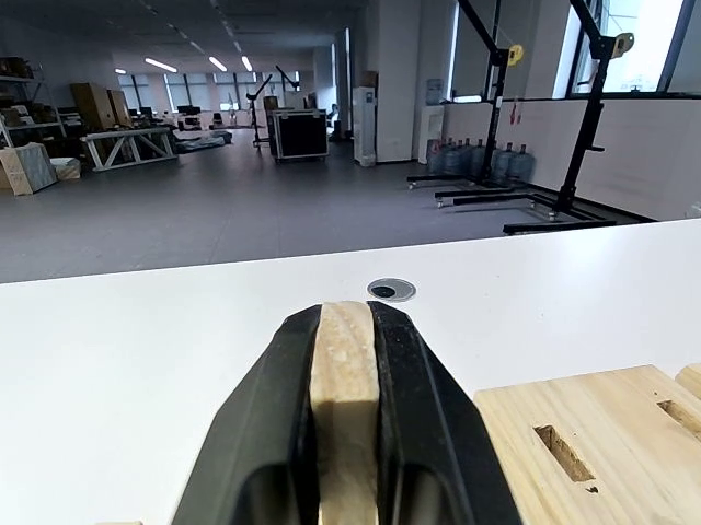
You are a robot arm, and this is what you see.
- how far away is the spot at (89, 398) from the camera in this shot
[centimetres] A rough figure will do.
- Approx. 26 centimetres
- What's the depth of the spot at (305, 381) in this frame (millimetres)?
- Approx. 63 millimetres
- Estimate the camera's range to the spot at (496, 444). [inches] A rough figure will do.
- Approx. 8 inches
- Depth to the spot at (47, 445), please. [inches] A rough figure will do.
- Approx. 9 inches
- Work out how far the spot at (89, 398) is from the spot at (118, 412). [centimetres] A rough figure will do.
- Approx. 4 centimetres
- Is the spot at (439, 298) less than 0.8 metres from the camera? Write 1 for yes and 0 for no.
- 1
